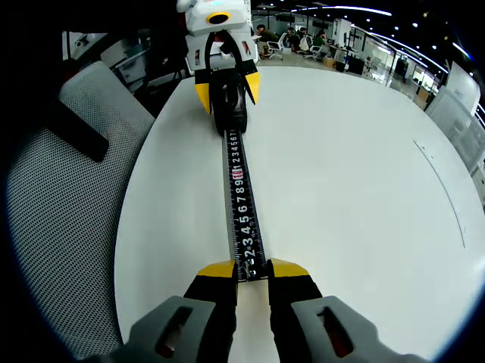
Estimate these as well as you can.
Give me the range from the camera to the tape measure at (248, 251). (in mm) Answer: Around 117 millimeters.
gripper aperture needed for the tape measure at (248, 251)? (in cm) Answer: Around 2.3 centimeters.
